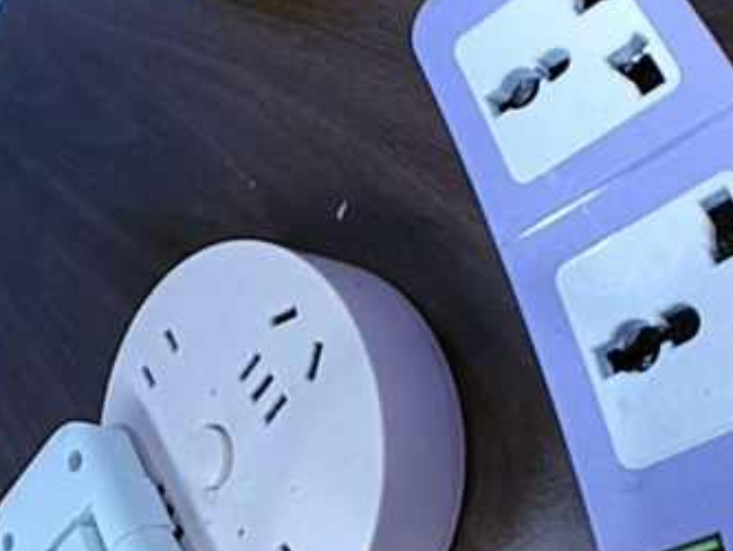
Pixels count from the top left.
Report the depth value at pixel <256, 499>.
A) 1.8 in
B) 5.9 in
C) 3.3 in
B) 5.9 in
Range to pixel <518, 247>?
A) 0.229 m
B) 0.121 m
B) 0.121 m
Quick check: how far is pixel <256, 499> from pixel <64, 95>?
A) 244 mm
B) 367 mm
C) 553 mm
A) 244 mm
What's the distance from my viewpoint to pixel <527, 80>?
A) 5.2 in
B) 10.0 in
A) 5.2 in
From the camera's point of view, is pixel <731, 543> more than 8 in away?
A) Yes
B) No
B) No
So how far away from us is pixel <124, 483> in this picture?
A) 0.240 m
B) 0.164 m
B) 0.164 m
